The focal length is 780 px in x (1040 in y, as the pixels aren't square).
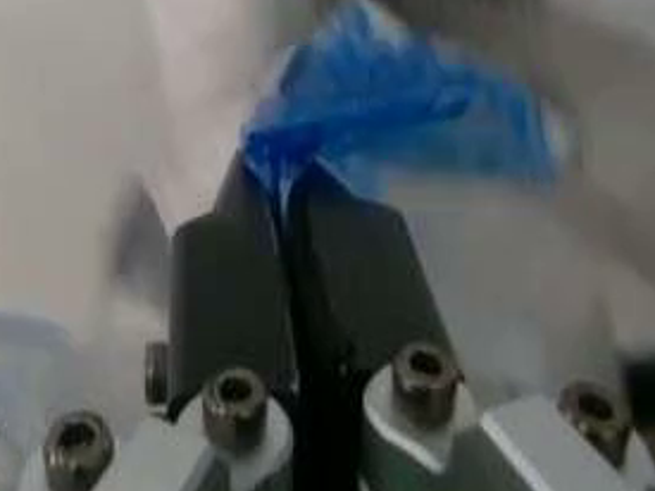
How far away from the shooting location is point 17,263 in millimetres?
512

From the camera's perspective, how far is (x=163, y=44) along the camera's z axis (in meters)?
0.360

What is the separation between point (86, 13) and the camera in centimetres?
39.8

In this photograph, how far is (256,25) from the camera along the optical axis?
343mm

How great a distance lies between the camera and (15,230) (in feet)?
1.630

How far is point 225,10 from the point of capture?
1.121 ft
